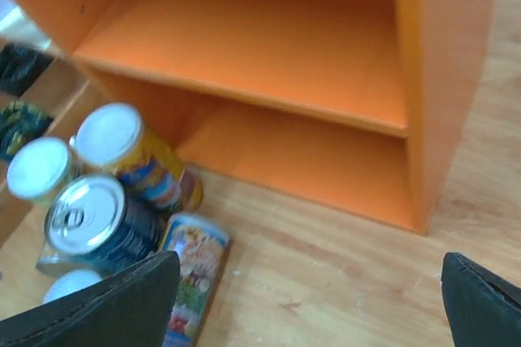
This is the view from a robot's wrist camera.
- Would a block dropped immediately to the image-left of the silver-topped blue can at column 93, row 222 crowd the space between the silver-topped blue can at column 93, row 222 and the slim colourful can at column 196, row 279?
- no
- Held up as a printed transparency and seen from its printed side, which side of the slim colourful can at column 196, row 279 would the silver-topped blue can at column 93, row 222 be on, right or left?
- left
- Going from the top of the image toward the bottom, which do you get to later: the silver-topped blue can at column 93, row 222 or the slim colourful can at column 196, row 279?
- the slim colourful can
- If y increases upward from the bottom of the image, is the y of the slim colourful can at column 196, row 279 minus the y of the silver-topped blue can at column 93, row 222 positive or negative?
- negative
